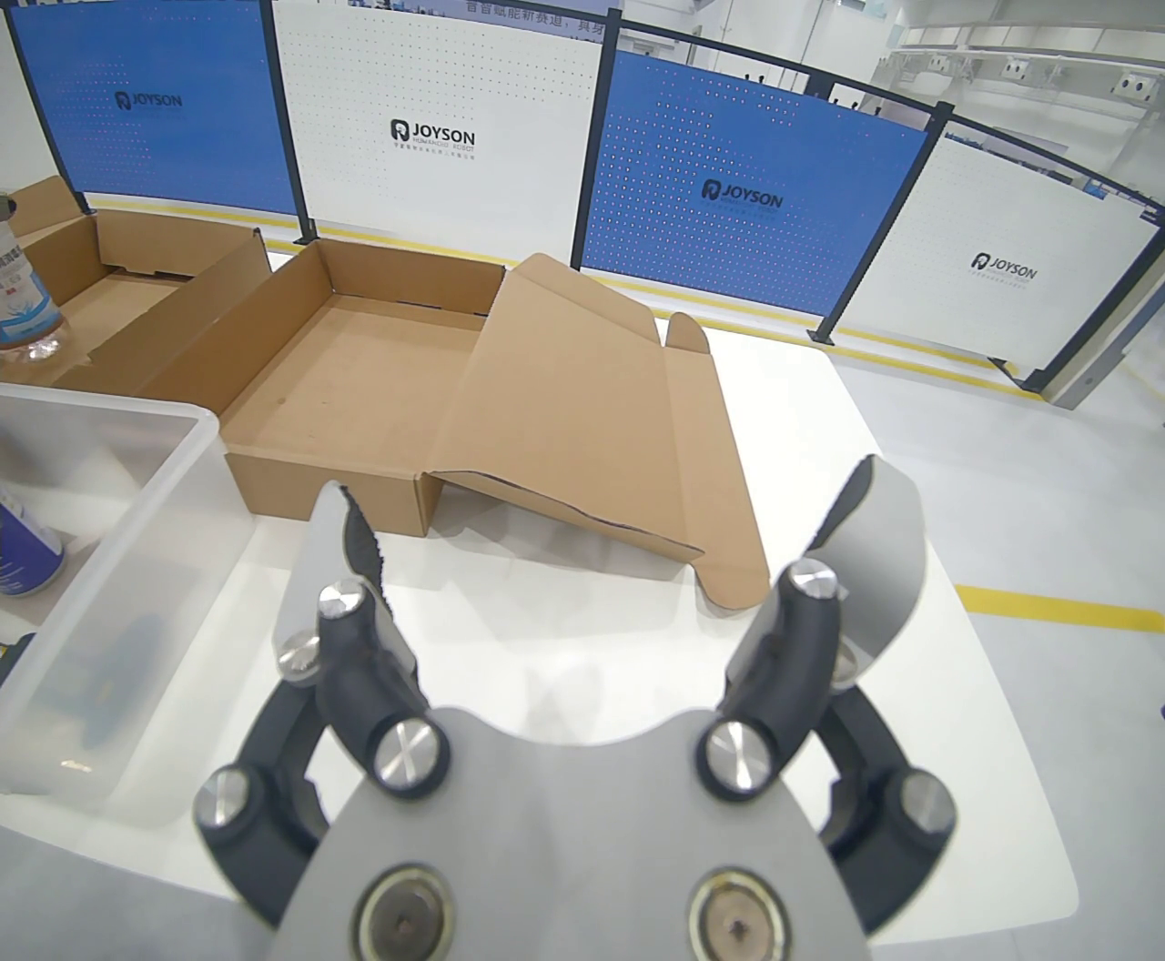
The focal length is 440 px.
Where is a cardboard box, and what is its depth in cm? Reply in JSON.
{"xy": [366, 369], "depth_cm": 42.7}
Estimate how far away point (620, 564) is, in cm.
32.5
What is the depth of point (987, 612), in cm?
130.3
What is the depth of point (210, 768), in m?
0.21
